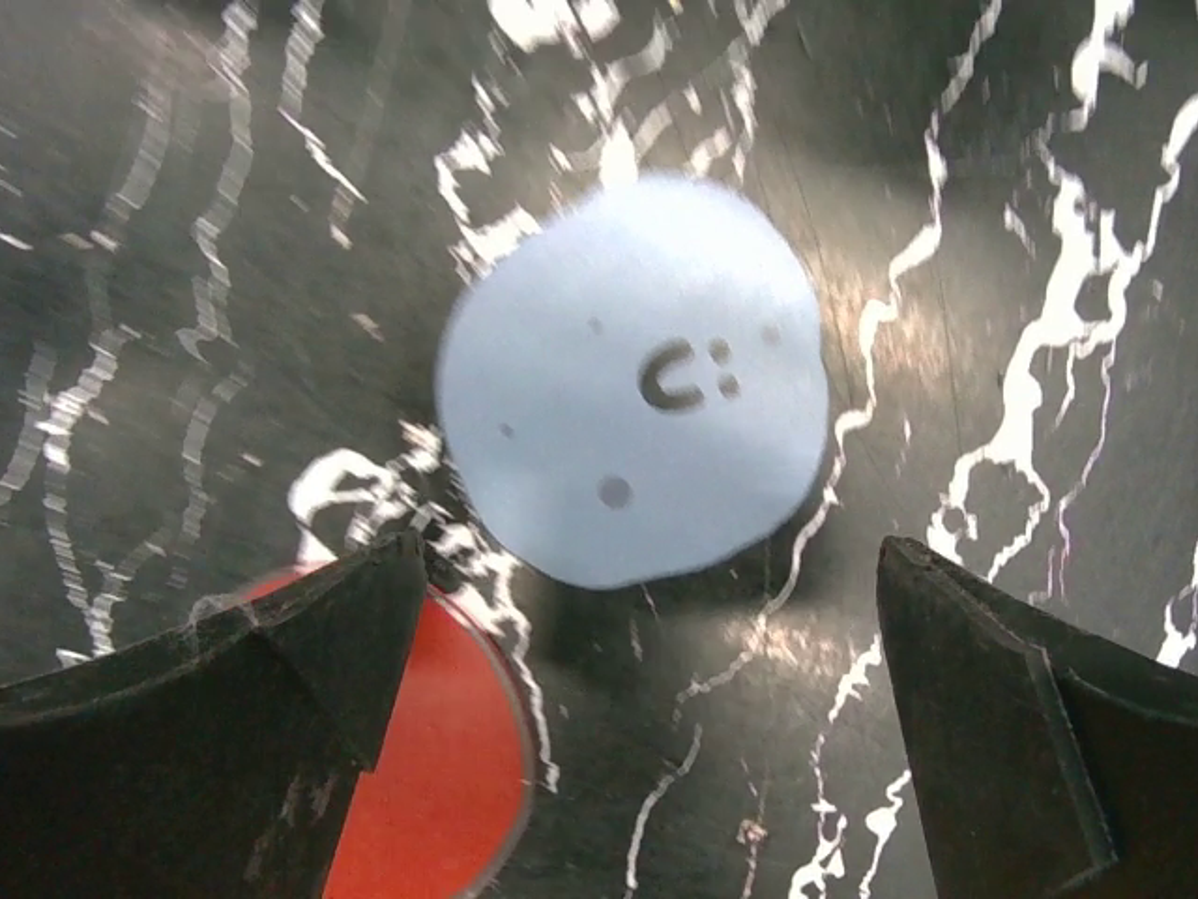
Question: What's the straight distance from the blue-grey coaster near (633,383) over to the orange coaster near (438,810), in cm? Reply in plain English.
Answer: The blue-grey coaster near (633,383) and the orange coaster near (438,810) are 10.9 cm apart.

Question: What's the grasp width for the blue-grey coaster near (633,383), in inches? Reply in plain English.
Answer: The breadth of the blue-grey coaster near (633,383) is about 3.4 in.

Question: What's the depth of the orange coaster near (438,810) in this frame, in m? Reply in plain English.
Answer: The depth of the orange coaster near (438,810) is 0.187 m.

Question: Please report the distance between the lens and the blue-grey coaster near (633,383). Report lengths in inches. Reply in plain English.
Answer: The z-distance from the camera to the blue-grey coaster near (633,383) is 7.0 in.

